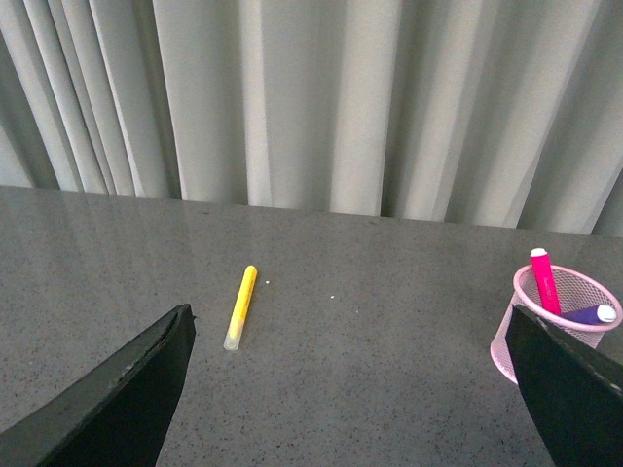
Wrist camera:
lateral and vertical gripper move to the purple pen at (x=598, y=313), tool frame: Right: 239 mm; down: 153 mm.
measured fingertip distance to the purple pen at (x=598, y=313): 335 mm.
